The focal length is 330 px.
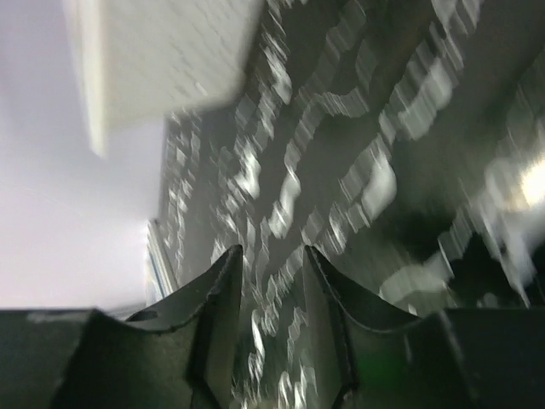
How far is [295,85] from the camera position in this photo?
194 mm

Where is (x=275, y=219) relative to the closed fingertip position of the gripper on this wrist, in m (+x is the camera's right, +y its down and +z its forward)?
(0.001, -0.012, 0.084)

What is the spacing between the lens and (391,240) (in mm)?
148

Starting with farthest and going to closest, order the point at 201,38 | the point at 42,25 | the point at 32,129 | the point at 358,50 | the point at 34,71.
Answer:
the point at 32,129 > the point at 34,71 > the point at 42,25 > the point at 201,38 > the point at 358,50

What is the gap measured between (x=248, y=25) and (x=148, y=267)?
0.602 m

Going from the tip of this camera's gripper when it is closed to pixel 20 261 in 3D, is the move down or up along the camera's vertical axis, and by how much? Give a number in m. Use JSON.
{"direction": "down", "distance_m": 0.073}

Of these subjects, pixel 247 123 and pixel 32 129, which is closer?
pixel 247 123

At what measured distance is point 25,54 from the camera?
0.376 m

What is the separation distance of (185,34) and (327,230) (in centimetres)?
14.4

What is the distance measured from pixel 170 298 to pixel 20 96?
45.5cm

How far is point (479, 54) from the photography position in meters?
0.108

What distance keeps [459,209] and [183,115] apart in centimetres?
33.0

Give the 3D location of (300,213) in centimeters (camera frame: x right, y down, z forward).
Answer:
(1.5, 0.3, 20.6)

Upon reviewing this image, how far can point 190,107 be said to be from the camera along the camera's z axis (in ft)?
0.799

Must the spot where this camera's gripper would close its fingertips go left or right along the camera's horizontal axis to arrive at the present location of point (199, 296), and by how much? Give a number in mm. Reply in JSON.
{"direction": "left", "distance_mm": 18}

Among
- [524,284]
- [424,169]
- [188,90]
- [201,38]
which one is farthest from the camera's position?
[188,90]

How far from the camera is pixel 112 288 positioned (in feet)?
2.426

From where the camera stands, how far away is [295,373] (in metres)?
0.236

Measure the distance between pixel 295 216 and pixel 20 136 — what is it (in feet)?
1.410

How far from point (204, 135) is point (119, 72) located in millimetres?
144

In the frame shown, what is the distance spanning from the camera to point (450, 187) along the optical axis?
0.400 feet

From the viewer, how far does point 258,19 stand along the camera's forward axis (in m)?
0.220

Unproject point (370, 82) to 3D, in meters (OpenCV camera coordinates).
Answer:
(0.042, -0.056, 0.148)

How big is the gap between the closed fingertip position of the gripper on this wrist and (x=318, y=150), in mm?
67

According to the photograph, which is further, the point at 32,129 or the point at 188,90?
the point at 32,129

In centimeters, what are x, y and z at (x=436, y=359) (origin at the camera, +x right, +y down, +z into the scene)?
(1.5, 1.4, 3.1)
